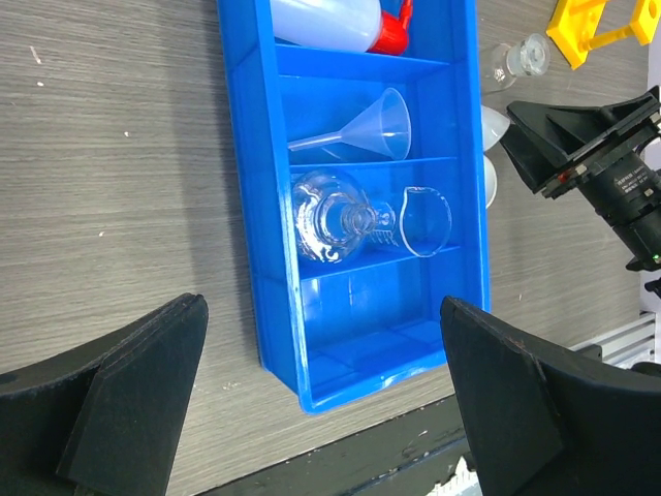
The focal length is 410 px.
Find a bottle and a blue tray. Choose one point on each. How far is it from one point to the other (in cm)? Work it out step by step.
Bottle: pixel (503, 62), depth ≈ 39.3 cm
Blue tray: pixel (347, 330), depth ≈ 38.9 cm
Gap in the image plane ≈ 30.1 cm
Depth gap = 39.3 - 38.9 = 0.4 cm
Distance = √(gap in the image plane² + depth gap²) = √(30.1² + 0.4²) = 30.1 cm
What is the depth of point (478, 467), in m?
0.11
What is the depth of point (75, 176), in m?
0.27
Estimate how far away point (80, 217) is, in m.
0.27
